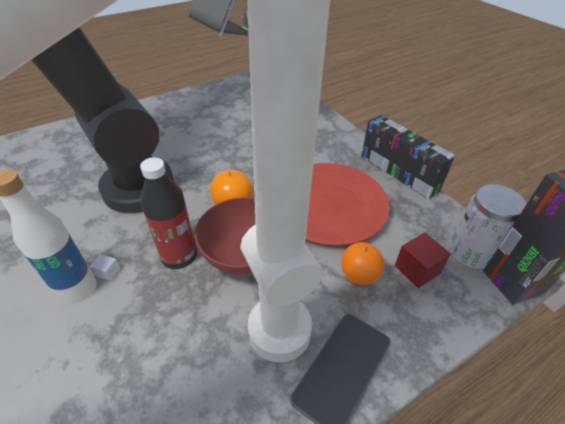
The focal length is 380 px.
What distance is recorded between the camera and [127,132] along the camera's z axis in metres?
0.62

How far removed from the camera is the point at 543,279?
558mm

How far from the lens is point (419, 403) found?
4.549ft

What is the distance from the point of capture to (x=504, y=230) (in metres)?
0.57

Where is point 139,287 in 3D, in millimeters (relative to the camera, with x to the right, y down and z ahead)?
(-230, 121, 611)

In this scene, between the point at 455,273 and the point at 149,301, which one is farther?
the point at 455,273

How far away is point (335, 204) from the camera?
0.74 meters

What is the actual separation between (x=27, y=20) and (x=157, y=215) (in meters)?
0.39

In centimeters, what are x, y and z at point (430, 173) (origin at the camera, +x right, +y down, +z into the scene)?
(28.2, -7.3, 72.6)

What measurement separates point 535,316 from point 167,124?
1.68 meters

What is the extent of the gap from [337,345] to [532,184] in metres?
2.23

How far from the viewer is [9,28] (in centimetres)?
16.5

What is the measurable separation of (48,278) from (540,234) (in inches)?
26.96

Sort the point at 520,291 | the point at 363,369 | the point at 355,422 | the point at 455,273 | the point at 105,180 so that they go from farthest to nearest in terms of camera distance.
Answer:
the point at 105,180 → the point at 455,273 → the point at 520,291 → the point at 363,369 → the point at 355,422

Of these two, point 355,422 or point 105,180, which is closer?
point 355,422

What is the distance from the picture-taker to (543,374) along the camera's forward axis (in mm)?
1464

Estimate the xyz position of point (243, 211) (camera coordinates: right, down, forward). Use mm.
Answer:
(-70, -1, 682)

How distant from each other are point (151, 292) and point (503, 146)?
259.1cm

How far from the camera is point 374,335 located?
21.61 inches

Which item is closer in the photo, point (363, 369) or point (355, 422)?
point (355, 422)

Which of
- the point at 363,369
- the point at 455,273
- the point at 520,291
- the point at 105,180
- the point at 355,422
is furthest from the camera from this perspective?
the point at 105,180

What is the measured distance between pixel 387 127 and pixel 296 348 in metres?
0.48

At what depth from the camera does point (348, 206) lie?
29.14 inches
